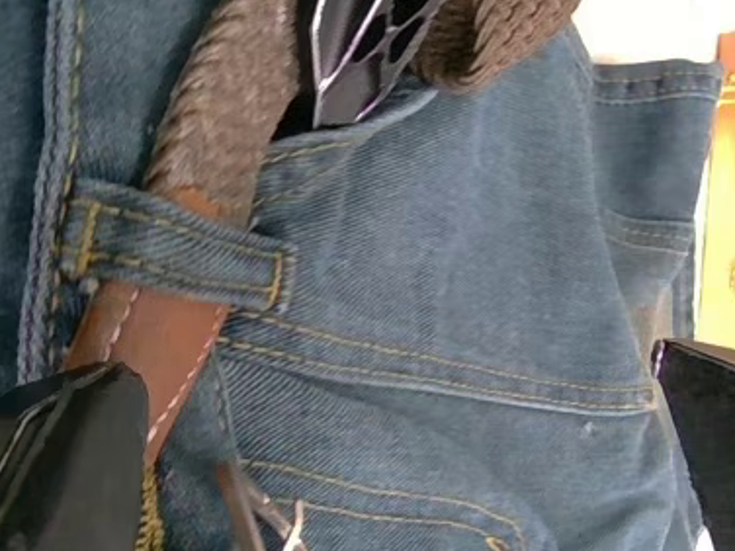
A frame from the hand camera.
Query: For the spot at pixel 452,350 and the braided belt located at 231,83, how much farther from the camera is the first (inches)? A rough figure will do. Say it as you would aloud.
Result: Three inches.
Query: What distance is the spot at pixel 221,176 from the camera at (inches)? A rough figure will do. Say it as you would aloud.
Result: Five inches.
Query: Of the two, the spot at pixel 518,192 and the spot at pixel 655,90, which one is farther back?
Result: The spot at pixel 655,90.
Query: What's the camera's distance to the spot at pixel 366,440 (inches)? A rough figure will do. Say it as you would aloud.
Result: Seven inches.
Query: what is distance of the spot at pixel 560,434 to the camera
I need it in inches. A rough figure will do. Say it as you would aloud.
Result: Ten inches.
